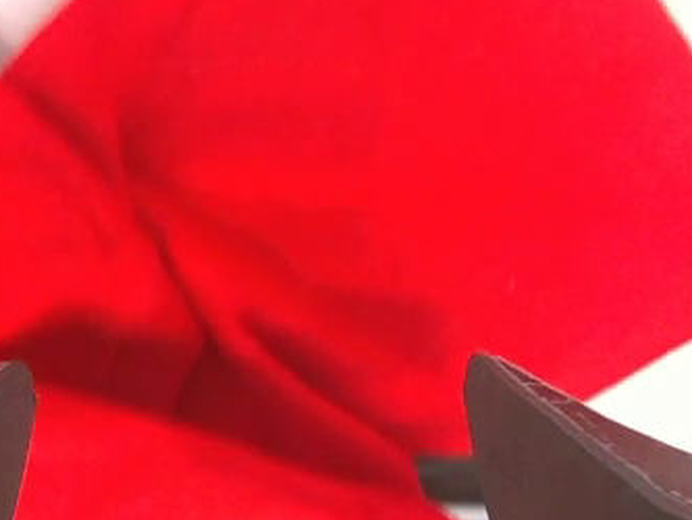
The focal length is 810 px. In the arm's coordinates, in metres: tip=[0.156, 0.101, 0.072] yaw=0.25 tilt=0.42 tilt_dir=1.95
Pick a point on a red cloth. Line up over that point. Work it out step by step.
Red cloth: at (379, 121)
Where the gripper would land: (262, 253)
Error right in the picture ≈ 0.027 m
Error up in the picture ≈ 0.031 m
Picture right, in the arm's axes = (cos(yaw), sin(yaw)) = (cos(0.25), sin(0.25)) = (0.969, 0.247)
Picture up, in the arm's axes = (-sin(yaw), cos(yaw)) = (-0.247, 0.969)
Move = error right × picture right + error up × picture up = 0.027 × (0.969, 0.247) + 0.031 × (-0.247, 0.969) = (0.019, 0.037) m
Target = tip + move = (0.156, 0.101) + (0.019, 0.037) = (0.175, 0.138) m
Length of the move = √(0.019² + 0.037²) = 0.042 m
Lined up before moving (within 0.02 m)? 0.042 ≥ 0.02, so no
